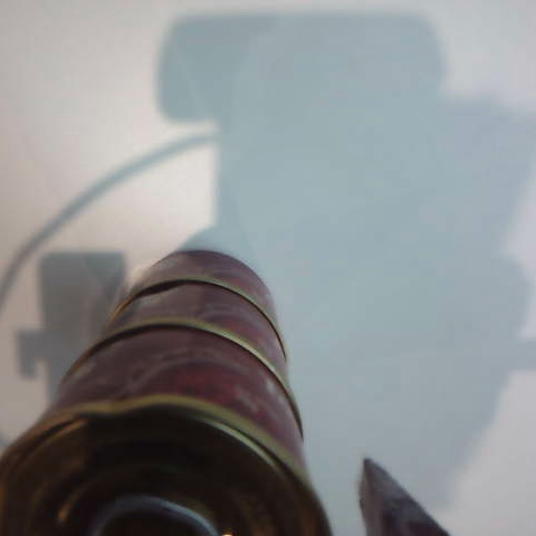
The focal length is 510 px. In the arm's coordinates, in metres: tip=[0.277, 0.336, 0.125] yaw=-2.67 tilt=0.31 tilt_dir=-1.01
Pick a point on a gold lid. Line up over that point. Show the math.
Gold lid: pixel (147, 480)
Where the gripper would land: (196, 314)
Offset right in the picture ≈ 0.001 m
Offset up in the picture ≈ 0.011 m, after correcting for the viewing angle (in raw pixels, the point is below the landing spot)
Picture right, in the arm's axes = (cos(yaw), sin(yaw)) = (cos(-2.67), sin(-2.67)) = (-0.891, -0.454)
Picture up, in the arm's axes = (-sin(yaw), cos(yaw)) = (0.454, -0.891)
Move = offset right × picture right + offset up × picture up = 0.001 × (-0.891, -0.454) + 0.011 × (0.454, -0.891) = (0.004, -0.010) m
Goal = tip + move = (0.277, 0.336) + (0.004, -0.010) = (0.281, 0.326) m
Distance to move = √(0.004² + (-0.010)²) = 0.011 m
Lined up before moving (within 0.02 m)? 0.011 < 0.02, so yes
